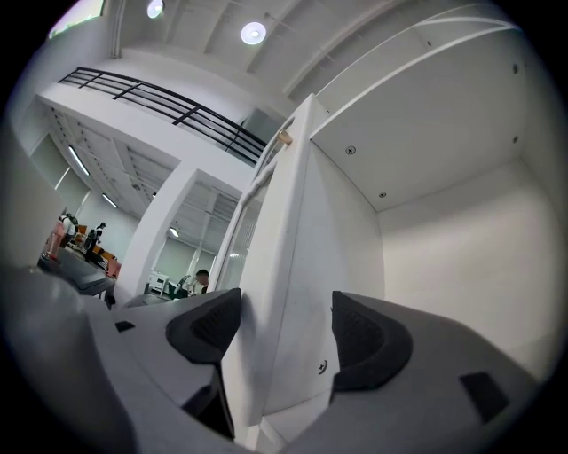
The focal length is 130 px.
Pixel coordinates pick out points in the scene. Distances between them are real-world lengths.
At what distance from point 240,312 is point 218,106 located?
3.841m

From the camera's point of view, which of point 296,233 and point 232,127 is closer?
point 296,233

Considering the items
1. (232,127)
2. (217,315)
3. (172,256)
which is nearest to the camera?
(217,315)

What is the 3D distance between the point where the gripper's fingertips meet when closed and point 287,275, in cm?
2.2

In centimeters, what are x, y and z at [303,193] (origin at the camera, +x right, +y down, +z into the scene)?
(1.9, -3.2, 13.3)

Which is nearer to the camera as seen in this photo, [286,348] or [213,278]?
[286,348]

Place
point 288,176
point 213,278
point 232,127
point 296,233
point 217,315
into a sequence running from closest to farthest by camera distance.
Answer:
point 217,315 < point 296,233 < point 288,176 < point 213,278 < point 232,127

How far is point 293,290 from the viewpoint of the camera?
94 millimetres

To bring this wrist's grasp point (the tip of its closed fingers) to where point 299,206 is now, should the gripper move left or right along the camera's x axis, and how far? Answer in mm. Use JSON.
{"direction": "right", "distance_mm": 20}

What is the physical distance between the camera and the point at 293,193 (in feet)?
0.407

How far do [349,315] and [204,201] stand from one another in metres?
2.762

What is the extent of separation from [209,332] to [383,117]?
0.270 m

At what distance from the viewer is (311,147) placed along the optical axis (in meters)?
0.173

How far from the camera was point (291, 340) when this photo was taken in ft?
0.259

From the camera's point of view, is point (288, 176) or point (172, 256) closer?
point (288, 176)

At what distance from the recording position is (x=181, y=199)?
1260 mm

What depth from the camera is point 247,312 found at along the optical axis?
0.089 m

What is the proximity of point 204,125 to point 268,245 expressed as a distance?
8.660 ft

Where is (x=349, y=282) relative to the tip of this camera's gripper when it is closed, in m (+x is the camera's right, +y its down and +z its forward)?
(0.082, 0.014, 0.035)

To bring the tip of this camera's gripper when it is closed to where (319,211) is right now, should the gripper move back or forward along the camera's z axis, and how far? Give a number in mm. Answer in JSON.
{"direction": "forward", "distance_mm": 35}

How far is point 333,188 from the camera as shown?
176mm

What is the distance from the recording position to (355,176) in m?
0.222

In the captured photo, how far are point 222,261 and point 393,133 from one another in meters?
0.405

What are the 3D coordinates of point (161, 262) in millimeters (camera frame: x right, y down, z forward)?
(-5150, 1533, 4326)

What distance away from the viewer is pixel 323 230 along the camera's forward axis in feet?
0.448

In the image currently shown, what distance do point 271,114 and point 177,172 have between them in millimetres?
2970

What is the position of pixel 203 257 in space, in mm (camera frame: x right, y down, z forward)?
(-3745, 1480, 5512)
